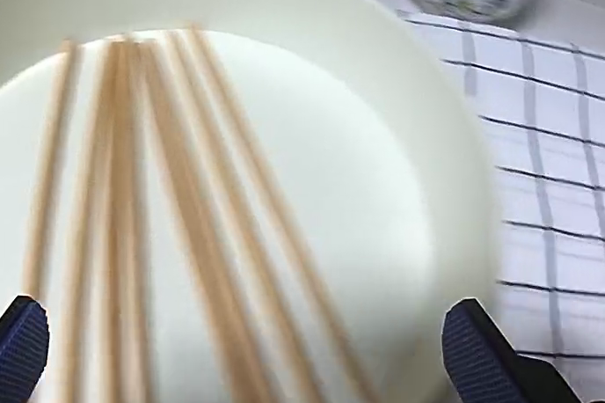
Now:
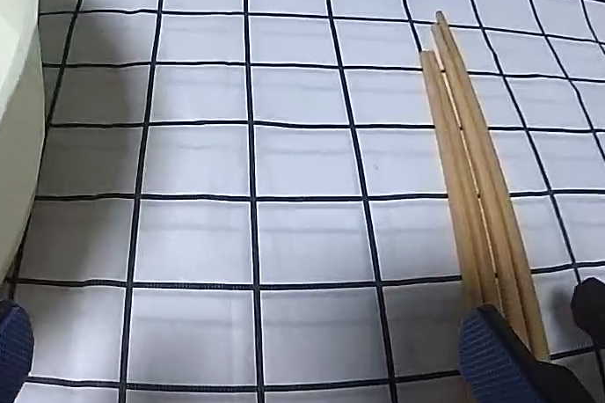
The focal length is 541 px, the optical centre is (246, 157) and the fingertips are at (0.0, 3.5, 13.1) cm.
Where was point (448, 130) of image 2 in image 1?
out of view
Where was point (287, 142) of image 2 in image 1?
[567, 247]
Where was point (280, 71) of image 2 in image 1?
[559, 186]
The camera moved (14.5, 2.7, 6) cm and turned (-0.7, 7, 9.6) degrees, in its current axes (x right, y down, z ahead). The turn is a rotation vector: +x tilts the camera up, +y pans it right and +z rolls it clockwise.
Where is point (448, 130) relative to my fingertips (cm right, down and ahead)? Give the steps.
Match in image 1: out of view, so can't triangulate
Depth by eye: about 24.7 cm
Right of the camera: about 9.7 cm
Down from the camera: about -1.3 cm
From the fingertips = (right, down, depth) - fingertips = (9.7, -1.3, 24.7) - (0.0, 3.5, 13.1) = (9.7, -4.8, 11.6) cm
Between the fingers? no
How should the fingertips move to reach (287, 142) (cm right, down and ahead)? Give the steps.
Match in image 1: (567, 247)
Lens distortion: too large to triangulate
Depth by eye: about 24.1 cm
Right of the camera = (x - centre x) * depth / focal length = (287 - 246) * 24.1 / 541 = 1.8 cm
Down from the camera = (y - centre y) * depth / focal length = (142 - 157) * 24.1 / 541 = -0.7 cm
From the fingertips = (right, down, depth) - fingertips = (1.8, -0.7, 24.1) - (0.0, 3.5, 13.1) = (1.8, -4.2, 11.0) cm
Between the fingers? no
